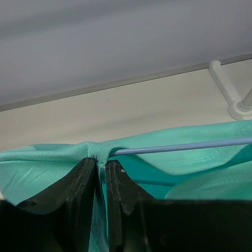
### how far is the hand from the t-shirt near x=43, y=168 at the finger tips
Answer in centimeters.
Roughly 4.4 cm

